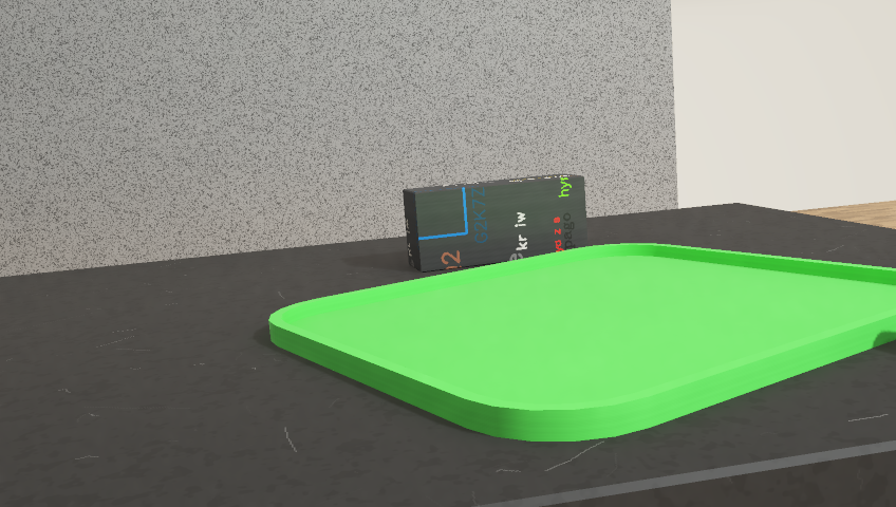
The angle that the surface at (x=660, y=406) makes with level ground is 90°.
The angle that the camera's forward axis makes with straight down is 81°.
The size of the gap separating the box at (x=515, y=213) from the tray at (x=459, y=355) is 34 mm.
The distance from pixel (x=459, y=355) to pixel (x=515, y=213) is 241 mm.
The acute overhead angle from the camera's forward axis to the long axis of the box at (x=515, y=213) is 75°.
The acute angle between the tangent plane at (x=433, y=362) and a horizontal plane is 0°.
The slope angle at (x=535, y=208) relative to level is 90°.
